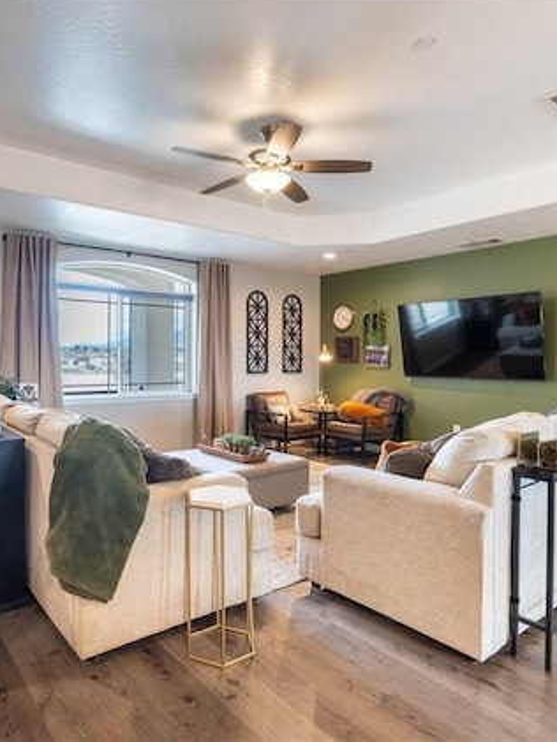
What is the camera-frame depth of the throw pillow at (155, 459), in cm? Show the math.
Edge pixels: (124, 432), (199, 472)
Actual size across the view ≈ 40.3 cm
Size in the image = √((199 − 124)² + (472 − 432)²) = 85 px
Focal length ≈ 520 px
Distance = focal length × actual size / size in the image = 520 × 40.3 / 85 = 246.5 cm
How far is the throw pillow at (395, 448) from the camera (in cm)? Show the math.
Edge pixels: (375, 470), (418, 440)
Actual size across the view ≈ 32.1 cm
Size in the image = √((418 − 375)² + (470 − 440)²) = 52 px
Distance = focal length × actual size / size in the image = 520 × 32.1 / 52 = 321.0 cm
